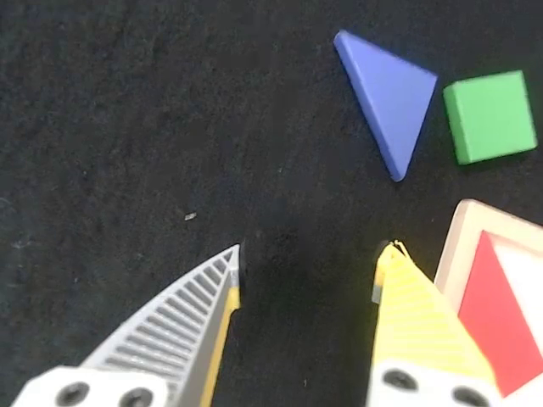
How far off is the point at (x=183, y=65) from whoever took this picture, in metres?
0.155 metres
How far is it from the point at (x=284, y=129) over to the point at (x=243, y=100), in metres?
0.020 metres
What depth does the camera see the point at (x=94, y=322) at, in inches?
5.7 inches
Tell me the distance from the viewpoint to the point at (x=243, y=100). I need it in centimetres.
15.8 centimetres
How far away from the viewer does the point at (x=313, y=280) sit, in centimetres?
15.9 centimetres
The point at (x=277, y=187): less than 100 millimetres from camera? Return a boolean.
false
